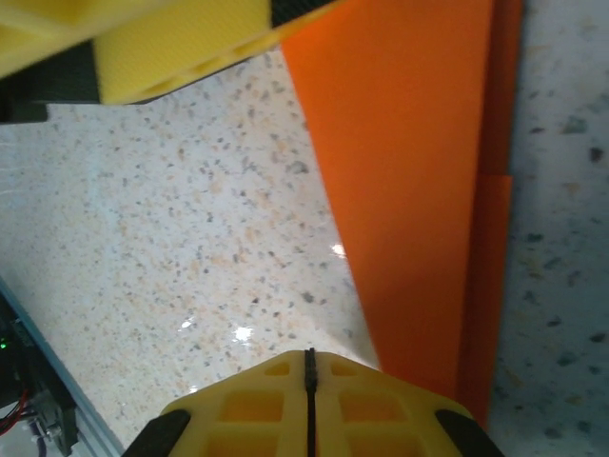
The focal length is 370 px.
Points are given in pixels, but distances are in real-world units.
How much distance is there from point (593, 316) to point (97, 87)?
10.6 cm

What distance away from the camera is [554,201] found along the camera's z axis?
65 millimetres

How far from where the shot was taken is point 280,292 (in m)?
0.115

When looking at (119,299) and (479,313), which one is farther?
(119,299)

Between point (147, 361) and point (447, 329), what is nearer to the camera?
point (447, 329)

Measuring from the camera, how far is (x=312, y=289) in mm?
106

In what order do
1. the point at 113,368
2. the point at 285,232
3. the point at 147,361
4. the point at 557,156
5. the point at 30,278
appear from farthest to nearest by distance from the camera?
the point at 30,278
the point at 113,368
the point at 147,361
the point at 285,232
the point at 557,156

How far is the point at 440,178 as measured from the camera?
2.93 inches

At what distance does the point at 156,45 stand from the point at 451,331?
0.086m

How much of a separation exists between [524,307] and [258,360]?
8.8 centimetres

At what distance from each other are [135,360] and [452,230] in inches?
7.33

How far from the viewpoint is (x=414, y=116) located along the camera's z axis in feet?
0.245

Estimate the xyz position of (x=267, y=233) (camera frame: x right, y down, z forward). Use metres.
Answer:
(-0.011, 0.000, 0.112)

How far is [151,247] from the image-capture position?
0.159 meters

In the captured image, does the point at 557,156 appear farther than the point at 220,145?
No

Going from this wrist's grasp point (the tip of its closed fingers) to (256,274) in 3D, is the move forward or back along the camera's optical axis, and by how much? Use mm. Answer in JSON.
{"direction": "forward", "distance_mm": 27}

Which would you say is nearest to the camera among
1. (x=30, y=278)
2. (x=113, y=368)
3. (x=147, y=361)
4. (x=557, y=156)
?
(x=557, y=156)

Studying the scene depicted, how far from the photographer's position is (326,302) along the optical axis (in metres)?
0.104

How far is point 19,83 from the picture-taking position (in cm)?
7.7

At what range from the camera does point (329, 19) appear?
8.1cm

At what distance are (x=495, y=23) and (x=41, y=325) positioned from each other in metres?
0.374

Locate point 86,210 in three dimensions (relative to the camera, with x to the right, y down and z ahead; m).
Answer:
(-0.116, -0.011, 0.196)

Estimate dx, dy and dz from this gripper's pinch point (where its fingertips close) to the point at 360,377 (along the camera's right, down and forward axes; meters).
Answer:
(0.009, -0.006, -0.019)

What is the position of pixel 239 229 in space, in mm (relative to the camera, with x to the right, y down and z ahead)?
(-21, -1, 120)

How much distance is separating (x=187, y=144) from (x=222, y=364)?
84mm

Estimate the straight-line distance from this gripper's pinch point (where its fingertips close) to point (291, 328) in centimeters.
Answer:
2.3

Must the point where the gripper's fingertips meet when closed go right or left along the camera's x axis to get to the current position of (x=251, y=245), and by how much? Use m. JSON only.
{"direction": "left", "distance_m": 0.019}
